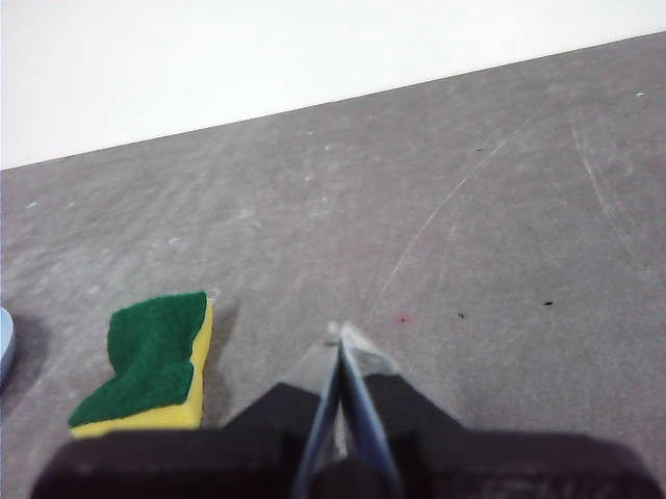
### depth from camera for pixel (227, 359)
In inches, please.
12.4

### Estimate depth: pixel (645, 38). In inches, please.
26.1

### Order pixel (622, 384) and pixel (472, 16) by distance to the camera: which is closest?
pixel (622, 384)

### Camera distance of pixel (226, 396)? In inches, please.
11.3

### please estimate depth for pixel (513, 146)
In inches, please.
18.8

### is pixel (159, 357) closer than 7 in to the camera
No.

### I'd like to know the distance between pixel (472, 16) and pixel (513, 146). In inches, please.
12.0

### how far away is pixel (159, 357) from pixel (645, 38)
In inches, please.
29.6

